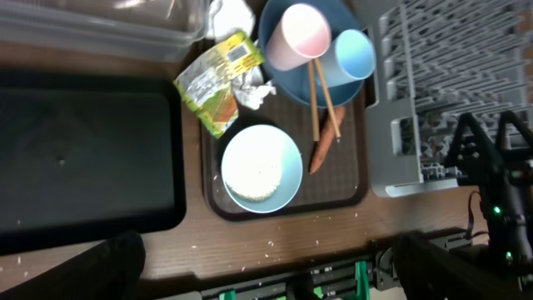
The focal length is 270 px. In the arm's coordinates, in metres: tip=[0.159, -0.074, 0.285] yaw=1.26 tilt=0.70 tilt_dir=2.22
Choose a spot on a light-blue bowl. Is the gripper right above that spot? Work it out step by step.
Light-blue bowl: pixel (261, 137)
Spot straight below the gripper: (171, 194)
Gap right in the image ≈ 0.118 m
Gap up in the image ≈ 0.083 m
Image right, in the arm's axes = (cos(yaw), sin(yaw)) = (cos(1.26), sin(1.26)) = (0.306, 0.952)
Image up, in the arm's axes = (-sin(yaw), cos(yaw)) = (-0.952, 0.306)
Move = gap right × image right + gap up × image up = 0.118 × (0.306, 0.952) + 0.083 × (-0.952, 0.306) = (-0.043, 0.138) m
Target = tip + move = (0.159, -0.074) + (-0.043, 0.138) = (0.116, 0.064) m
Length of the move = √((-0.043)² + 0.138²) = 0.145 m
Lined up (within 0.02 m)? 0.145 ≥ 0.02, so no
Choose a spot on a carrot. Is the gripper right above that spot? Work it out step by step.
Carrot: pixel (328, 130)
Spot straight below the gripper: (171, 194)
Gap right in the image ≈ 0.238 m
Gap up in the image ≈ 0.103 m
Image right, in the arm's axes = (cos(yaw), sin(yaw)) = (cos(1.26), sin(1.26)) = (0.306, 0.952)
Image up, in the arm's axes = (-sin(yaw), cos(yaw)) = (-0.952, 0.306)
Move = gap right × image right + gap up × image up = 0.238 × (0.306, 0.952) + 0.103 × (-0.952, 0.306) = (-0.025, 0.258) m
Target = tip + move = (0.159, -0.074) + (-0.025, 0.258) = (0.134, 0.184) m
Length of the move = √((-0.025)² + 0.258²) = 0.259 m
Lined up (within 0.02 m)? 0.259 ≥ 0.02, so no
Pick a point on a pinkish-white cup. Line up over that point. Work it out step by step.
Pinkish-white cup: pixel (301, 38)
Spot straight below the gripper: (171, 194)
Gap right in the image ≈ 0.159 m
Gap up in the image ≈ 0.223 m
Image right, in the arm's axes = (cos(yaw), sin(yaw)) = (cos(1.26), sin(1.26)) = (0.306, 0.952)
Image up, in the arm's axes = (-sin(yaw), cos(yaw)) = (-0.952, 0.306)
Move = gap right × image right + gap up × image up = 0.159 × (0.306, 0.952) + 0.223 × (-0.952, 0.306) = (-0.164, 0.220) m
Target = tip + move = (0.159, -0.074) + (-0.164, 0.220) = (-0.005, 0.146) m
Length of the move = √((-0.164)² + 0.220²) = 0.274 m
Lined up to begin with (within 0.02 m)? 0.274 ≥ 0.02, so no
